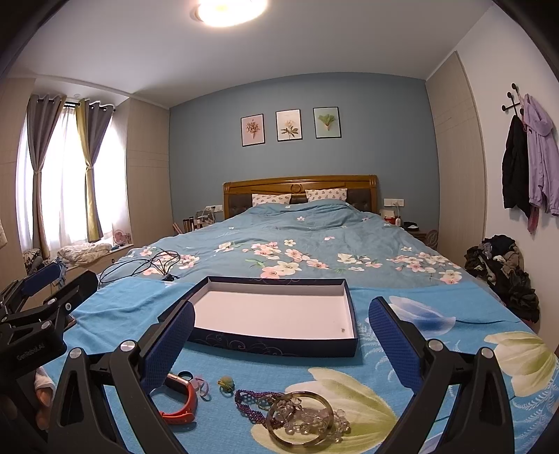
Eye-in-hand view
* **farther item, the spot at 212,141 vs the spot at 235,282:** the spot at 212,141
* **farther item, the spot at 121,294 vs the spot at 449,225:** the spot at 449,225
* **farther item, the spot at 368,80 vs the spot at 334,317:** the spot at 368,80
